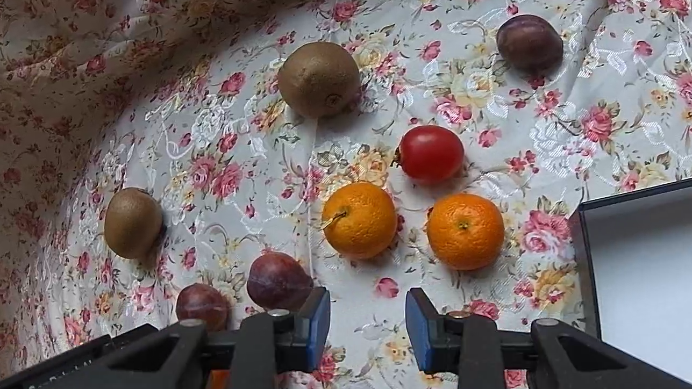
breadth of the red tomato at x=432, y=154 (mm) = 38
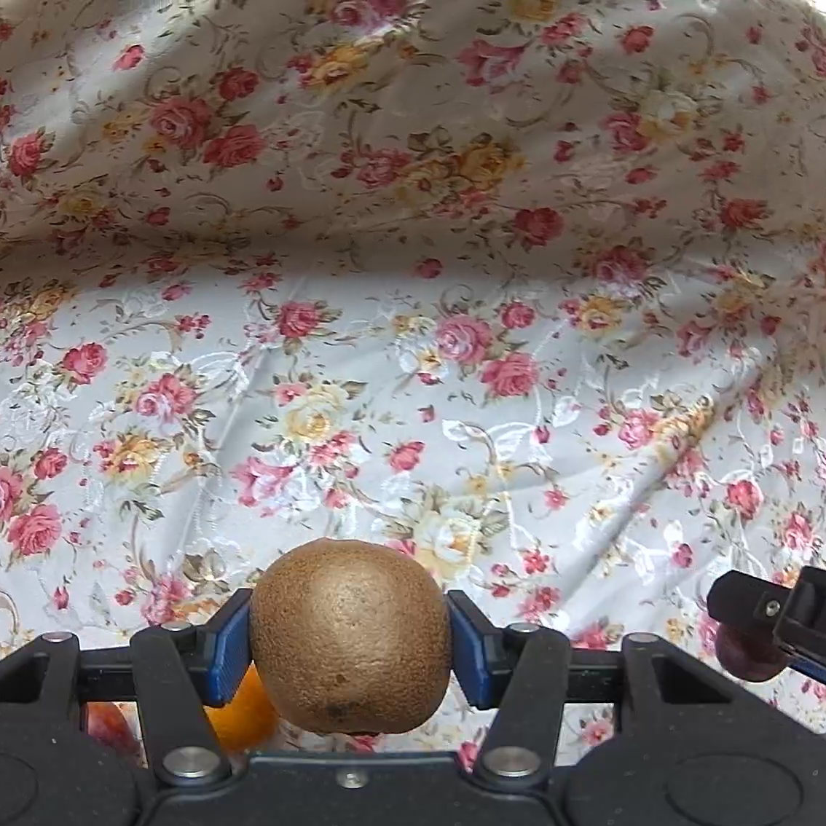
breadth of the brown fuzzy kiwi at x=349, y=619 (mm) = 48
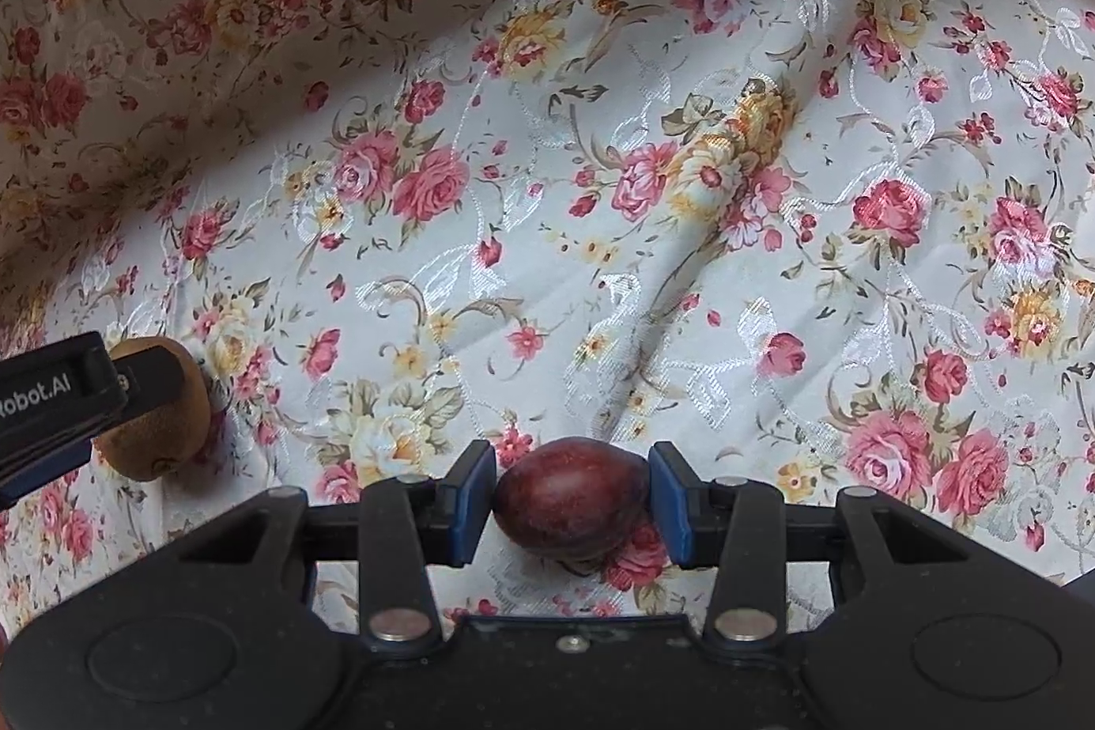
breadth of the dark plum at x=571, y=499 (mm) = 34
